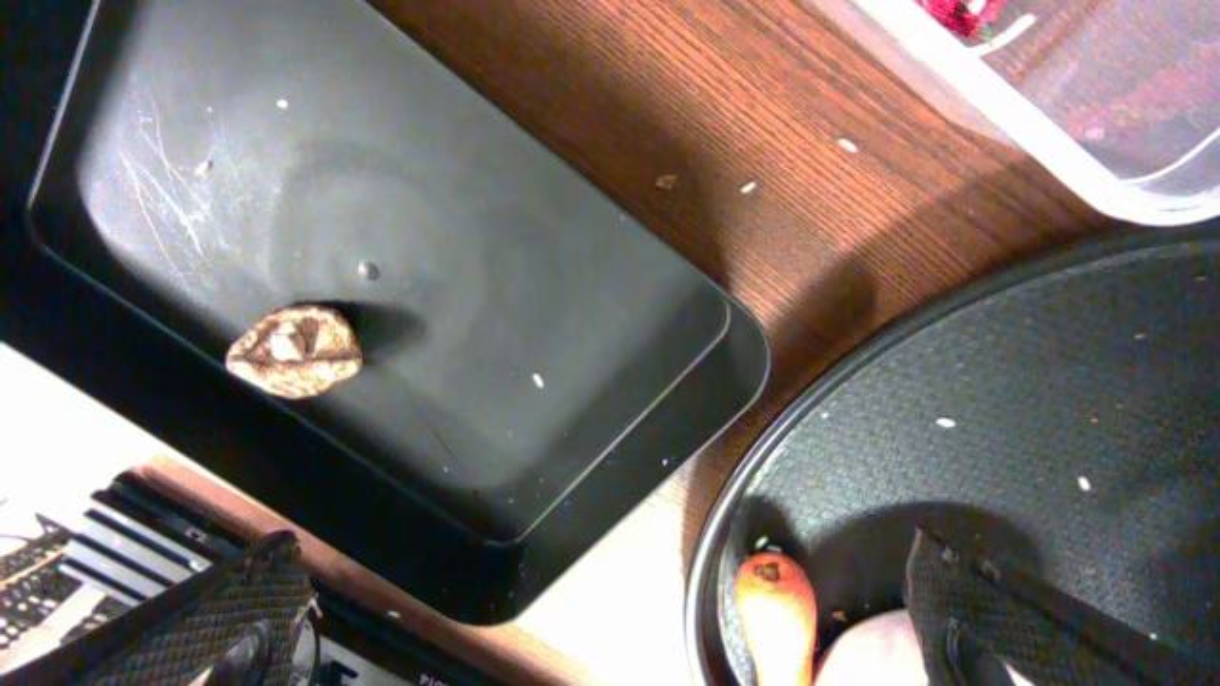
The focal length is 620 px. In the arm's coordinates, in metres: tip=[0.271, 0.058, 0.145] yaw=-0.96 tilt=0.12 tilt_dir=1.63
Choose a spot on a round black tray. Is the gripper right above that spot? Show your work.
Round black tray: at (1011, 425)
Where the gripper would land: (649, 280)
Error right in the image ≈ 0.147 m
Error up in the image ≈ -0.055 m
Image right, in the arm's axes = (cos(yaw), sin(yaw)) = (cos(-0.96), sin(-0.96)) = (0.574, -0.819)
Image up, in the arm's axes = (-sin(yaw), cos(yaw)) = (0.819, 0.574)
Move = error right * image right + error up * image up = 0.147 * (0.574, -0.819) + (-0.055) * (0.819, 0.574) = (0.039, -0.152) m
New position = tip + move = (0.271, 0.058) + (0.039, -0.152) = (0.310, -0.094) m
Distance to move = sqrt(0.039^2 + (-0.152)^2) = 0.157 m
Lined up (within 0.02 m)? 0.157 >= 0.02, so no
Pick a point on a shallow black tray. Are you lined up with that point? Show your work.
Shallow black tray: at (277, 151)
Where the gripper would land: (649, 280)
Error right in the image ≈ -0.139 m
Error up in the image ≈ 0.045 m
Image right, in the arm's axes = (cos(yaw), sin(yaw)) = (cos(-0.96), sin(-0.96)) = (0.574, -0.819)
Image up, in the arm's axes = (-sin(yaw), cos(yaw)) = (0.819, 0.574)
Move = error right * image right + error up * image up = -0.139 * (0.574, -0.819) + 0.045 * (0.819, 0.574) = (-0.043, 0.140) m
New position = tip + move = (0.271, 0.058) + (-0.043, 0.140) = (0.228, 0.198) m
Distance to move = sqrt((-0.043)^2 + 0.140^2) = 0.146 m
Lined up (within 0.02 m)? 0.146 >= 0.02, so no
